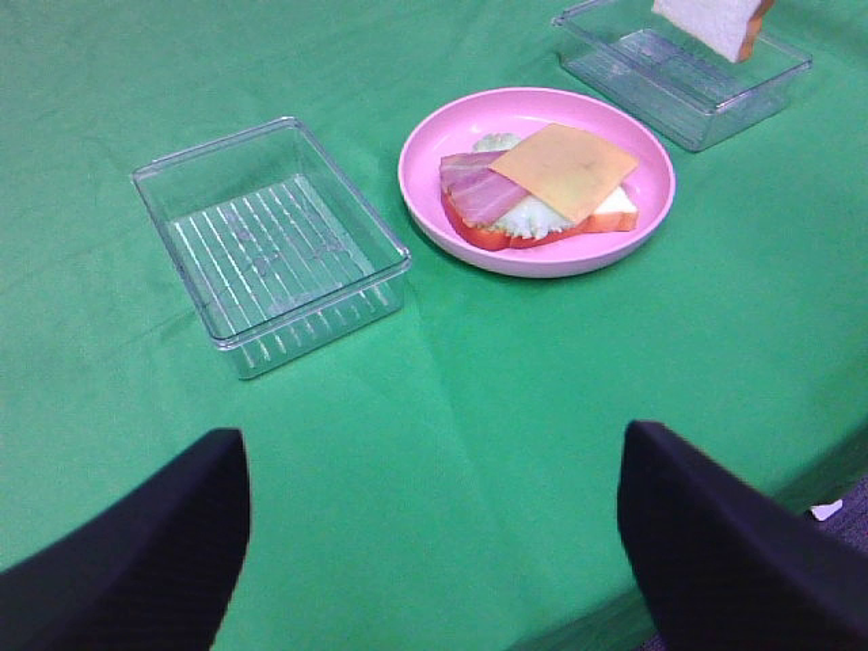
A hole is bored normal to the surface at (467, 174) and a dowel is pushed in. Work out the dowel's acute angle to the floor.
~89°
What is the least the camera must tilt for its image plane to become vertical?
~52°
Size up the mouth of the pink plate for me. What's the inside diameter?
~19.7 centimetres
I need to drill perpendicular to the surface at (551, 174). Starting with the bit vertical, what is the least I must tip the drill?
~4°
